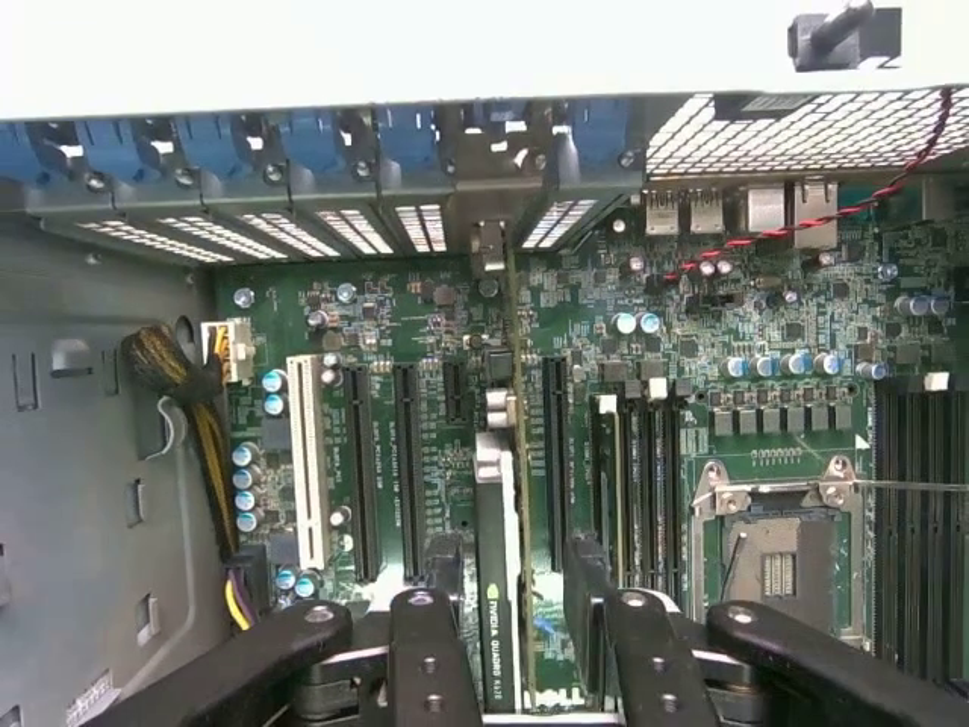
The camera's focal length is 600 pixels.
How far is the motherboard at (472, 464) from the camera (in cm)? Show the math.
Real size ~ 27.4 cm
Edge pixels: (235, 485), (877, 430)
Size in the image = sqrt((877 - 235)**2 + (485 - 430)**2) = 644 px
Distance from the camera = focal length * real size / size in the image = 600 * 27.4 / 644 = 25.5 cm
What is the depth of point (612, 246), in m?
0.248
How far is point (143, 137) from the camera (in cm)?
12.5
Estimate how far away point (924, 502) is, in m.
0.257
